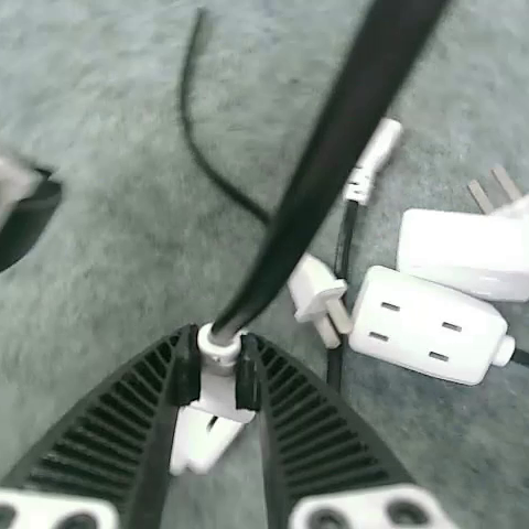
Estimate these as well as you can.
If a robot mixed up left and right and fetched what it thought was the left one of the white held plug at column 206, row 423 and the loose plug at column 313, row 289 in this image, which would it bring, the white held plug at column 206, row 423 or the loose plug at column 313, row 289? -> the loose plug
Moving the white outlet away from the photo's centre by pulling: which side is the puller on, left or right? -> right
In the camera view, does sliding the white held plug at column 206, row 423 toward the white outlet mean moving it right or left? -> right
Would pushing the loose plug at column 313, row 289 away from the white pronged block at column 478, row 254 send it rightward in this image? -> no
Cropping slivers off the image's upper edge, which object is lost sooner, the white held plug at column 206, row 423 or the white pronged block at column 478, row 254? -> the white pronged block
